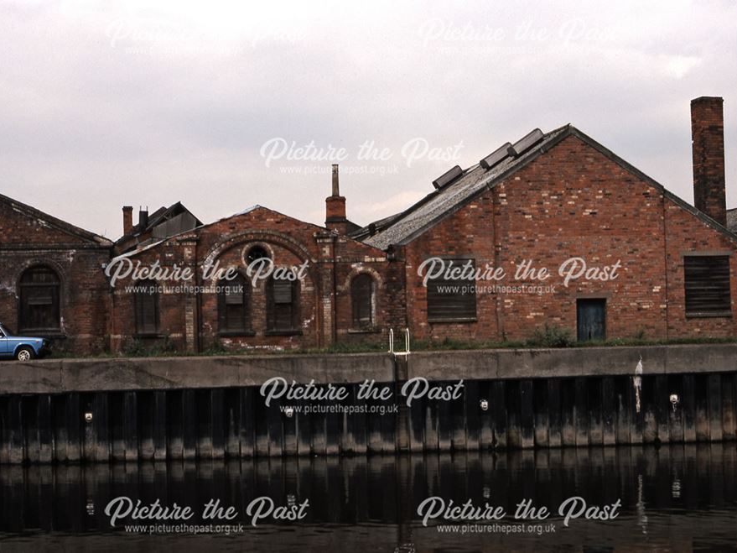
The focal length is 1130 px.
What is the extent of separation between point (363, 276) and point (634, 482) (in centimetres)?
1242

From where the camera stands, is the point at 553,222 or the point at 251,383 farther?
the point at 553,222

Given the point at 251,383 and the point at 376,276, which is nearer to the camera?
the point at 251,383

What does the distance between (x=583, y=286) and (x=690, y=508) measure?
14267mm

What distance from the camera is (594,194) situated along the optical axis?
116 feet

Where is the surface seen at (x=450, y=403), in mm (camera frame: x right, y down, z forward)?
(2038, 3140, 27962)

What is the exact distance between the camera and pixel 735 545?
18728 mm

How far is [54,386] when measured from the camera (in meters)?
26.8

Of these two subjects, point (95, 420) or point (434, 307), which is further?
point (434, 307)

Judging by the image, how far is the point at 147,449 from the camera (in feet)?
88.2

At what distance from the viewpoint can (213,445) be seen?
2708 cm

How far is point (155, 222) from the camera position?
4956 cm

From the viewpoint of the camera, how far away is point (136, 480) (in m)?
25.0

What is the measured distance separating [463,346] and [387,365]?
4.36m

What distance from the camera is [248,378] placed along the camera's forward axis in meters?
27.2

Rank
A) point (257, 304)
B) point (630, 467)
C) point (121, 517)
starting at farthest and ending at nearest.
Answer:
1. point (257, 304)
2. point (630, 467)
3. point (121, 517)

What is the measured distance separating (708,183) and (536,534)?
21.1m

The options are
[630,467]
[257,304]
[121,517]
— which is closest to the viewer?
[121,517]

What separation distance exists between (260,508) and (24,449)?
7.55 metres

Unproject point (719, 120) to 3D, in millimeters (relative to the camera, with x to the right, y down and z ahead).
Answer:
(11765, -5223, 37798)

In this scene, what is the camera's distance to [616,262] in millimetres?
35376

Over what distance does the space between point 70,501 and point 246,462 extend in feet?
16.6

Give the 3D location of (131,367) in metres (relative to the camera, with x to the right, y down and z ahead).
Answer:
(-5.68, 2.17, 26.95)
